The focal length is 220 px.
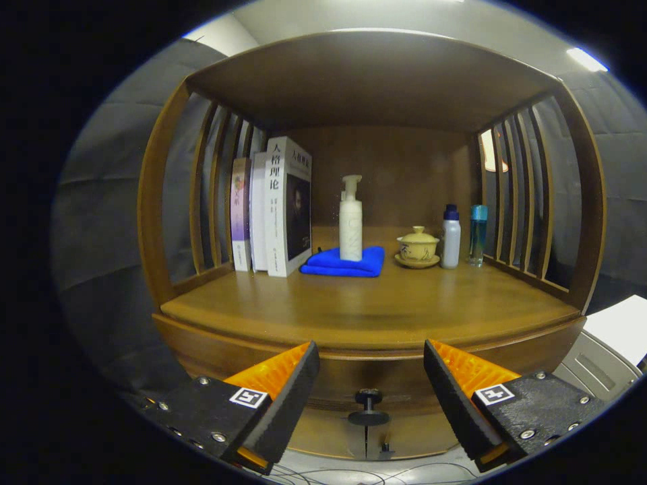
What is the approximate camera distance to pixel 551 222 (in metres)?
0.181

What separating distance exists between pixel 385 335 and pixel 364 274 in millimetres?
175

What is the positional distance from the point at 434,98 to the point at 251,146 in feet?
1.291

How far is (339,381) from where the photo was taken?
156 mm

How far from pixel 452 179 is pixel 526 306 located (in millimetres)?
380

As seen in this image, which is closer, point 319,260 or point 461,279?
point 461,279

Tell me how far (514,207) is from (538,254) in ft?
0.373

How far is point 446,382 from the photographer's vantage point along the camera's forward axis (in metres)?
0.076

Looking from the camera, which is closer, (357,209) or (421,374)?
(421,374)

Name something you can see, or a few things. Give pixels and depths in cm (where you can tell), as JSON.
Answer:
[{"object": "wooden roof panel", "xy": [368, 81]}, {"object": "solid wooden back panel", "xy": [402, 175], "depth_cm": 45.9}, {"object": "wooden cabinet", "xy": [368, 316], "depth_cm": 21.3}, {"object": "bright strip light", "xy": [586, 59]}]

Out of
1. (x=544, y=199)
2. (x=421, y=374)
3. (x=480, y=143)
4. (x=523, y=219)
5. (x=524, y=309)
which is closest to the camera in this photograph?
(x=421, y=374)

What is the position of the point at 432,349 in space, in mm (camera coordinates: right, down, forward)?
(68, 81, 116)

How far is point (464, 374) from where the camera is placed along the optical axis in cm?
7.7

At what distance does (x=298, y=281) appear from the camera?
33.9cm

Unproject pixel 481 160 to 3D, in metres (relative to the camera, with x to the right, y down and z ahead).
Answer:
(0.360, -0.234, 0.391)

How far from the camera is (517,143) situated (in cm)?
25.3

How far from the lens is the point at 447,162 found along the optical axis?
0.431 meters

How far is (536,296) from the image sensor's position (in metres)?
0.184
